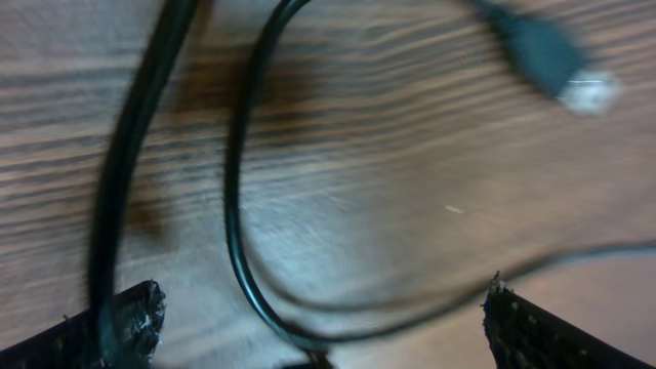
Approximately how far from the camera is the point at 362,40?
9.8 centimetres

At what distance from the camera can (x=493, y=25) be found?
0.348ft

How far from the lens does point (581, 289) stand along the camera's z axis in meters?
0.18

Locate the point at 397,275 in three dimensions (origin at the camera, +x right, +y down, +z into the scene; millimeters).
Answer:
(28, 37, 138)

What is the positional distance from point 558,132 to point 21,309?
0.652 feet

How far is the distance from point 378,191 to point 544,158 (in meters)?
0.07

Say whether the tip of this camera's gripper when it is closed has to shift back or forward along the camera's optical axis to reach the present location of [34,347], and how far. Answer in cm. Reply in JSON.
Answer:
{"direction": "back", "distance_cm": 3.7}

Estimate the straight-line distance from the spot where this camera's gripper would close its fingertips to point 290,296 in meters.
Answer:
0.04

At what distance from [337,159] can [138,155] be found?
6.0 centimetres

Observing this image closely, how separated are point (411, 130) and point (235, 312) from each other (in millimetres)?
93

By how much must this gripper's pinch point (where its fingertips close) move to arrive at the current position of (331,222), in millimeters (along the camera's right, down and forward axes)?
(2, -20, 25)

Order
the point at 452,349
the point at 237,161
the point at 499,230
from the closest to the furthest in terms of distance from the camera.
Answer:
the point at 237,161 → the point at 499,230 → the point at 452,349

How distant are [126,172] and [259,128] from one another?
0.133 ft

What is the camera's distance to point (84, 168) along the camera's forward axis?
9.3 centimetres

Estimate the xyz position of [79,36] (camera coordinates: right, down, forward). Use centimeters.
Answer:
(-6.1, -3.6, 8.1)

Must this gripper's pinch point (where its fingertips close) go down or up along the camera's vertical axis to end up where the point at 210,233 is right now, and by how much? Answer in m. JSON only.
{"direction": "up", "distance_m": 0.018}

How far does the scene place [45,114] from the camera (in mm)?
85

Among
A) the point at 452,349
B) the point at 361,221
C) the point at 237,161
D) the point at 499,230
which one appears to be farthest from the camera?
the point at 452,349

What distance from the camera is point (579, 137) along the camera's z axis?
0.440 feet

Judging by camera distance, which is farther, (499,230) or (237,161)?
(499,230)

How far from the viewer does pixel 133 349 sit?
0.08m

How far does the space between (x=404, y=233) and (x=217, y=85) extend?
85 mm

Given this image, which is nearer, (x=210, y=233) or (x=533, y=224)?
(x=210, y=233)

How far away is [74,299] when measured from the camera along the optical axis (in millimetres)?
107

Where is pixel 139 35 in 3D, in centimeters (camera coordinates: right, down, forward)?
(-4.8, -3.8, 8.4)

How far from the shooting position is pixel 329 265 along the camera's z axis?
12.8 cm

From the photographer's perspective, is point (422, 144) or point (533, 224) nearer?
point (422, 144)
